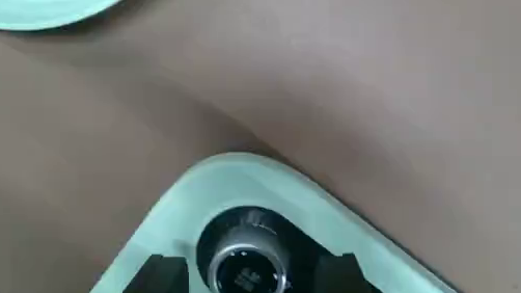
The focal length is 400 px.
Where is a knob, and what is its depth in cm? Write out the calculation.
Pixel: (247, 273)
Opposite edges: (212, 256), (286, 281)
Size in the image = √((286 − 212)² + (281 − 256)²) = 78 px
Actual size ≈ 3.3 cm
Depth = focal length × actual size / size in the image = 400 × 3.3 / 78 = 16.9 cm
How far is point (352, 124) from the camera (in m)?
0.229
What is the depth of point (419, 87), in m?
0.224
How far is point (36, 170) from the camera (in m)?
0.242
